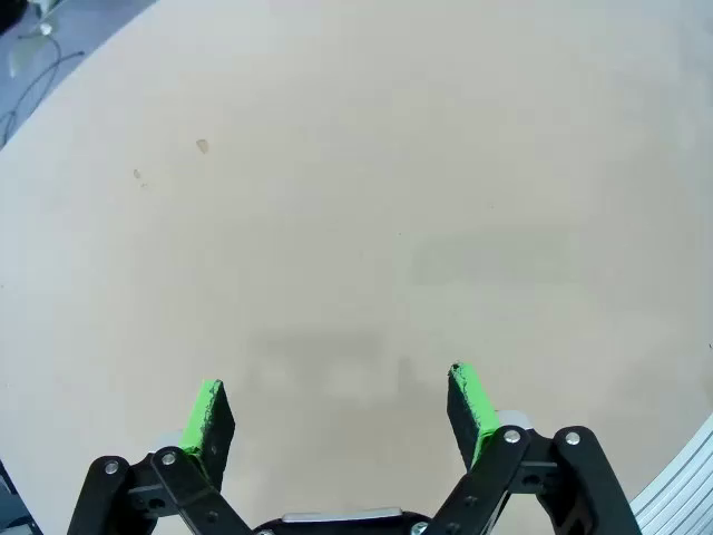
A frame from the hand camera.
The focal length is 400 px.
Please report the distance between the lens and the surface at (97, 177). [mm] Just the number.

279

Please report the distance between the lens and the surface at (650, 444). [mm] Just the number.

220

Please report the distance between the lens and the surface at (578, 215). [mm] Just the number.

243

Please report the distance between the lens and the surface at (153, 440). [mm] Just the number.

250

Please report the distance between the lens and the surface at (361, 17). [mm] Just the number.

272

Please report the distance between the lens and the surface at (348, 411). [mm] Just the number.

243

